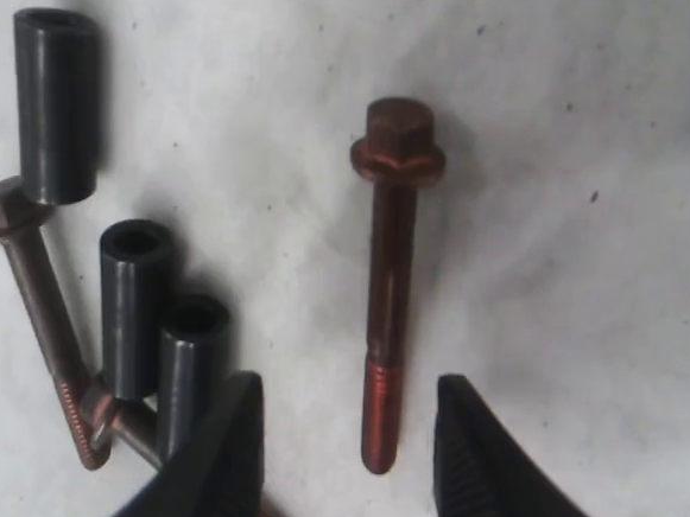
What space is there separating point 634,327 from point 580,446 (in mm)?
30

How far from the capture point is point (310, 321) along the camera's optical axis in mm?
135

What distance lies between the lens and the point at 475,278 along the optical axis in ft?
0.382

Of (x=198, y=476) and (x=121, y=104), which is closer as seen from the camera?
(x=198, y=476)

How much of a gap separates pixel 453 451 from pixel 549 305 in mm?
34

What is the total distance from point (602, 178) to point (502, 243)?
2.1cm

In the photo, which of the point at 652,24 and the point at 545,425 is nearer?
the point at 652,24

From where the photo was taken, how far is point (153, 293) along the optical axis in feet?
0.433

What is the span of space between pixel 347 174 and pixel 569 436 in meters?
0.072

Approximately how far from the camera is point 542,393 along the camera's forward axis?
0.122 metres

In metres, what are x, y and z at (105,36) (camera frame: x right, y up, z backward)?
(-0.050, 0.047, -0.124)

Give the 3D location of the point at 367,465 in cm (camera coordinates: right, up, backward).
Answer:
(0.5, -4.8, -13.7)

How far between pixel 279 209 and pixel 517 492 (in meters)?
0.071

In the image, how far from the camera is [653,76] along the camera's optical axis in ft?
0.304

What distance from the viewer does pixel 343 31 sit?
0.348ft

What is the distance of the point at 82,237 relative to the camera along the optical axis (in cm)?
15.0

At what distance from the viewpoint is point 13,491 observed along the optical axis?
8.15 inches

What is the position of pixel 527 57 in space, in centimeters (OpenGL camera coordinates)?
(3.1, 3.4, -9.8)

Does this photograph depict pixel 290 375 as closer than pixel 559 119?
No

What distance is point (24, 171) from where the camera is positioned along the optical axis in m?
0.131

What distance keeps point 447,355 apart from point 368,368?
0.056ft
